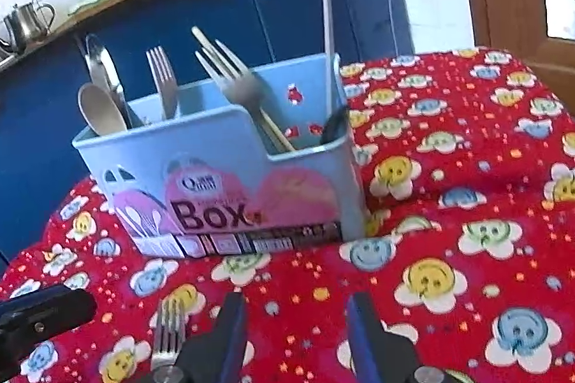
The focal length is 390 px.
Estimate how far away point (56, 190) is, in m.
0.721
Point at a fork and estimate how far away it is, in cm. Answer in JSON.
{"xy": [160, 67], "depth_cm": 25.0}
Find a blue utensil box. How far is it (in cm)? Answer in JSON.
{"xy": [192, 185], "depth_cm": 24.4}
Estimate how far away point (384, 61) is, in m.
0.493
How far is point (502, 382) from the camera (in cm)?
14.6
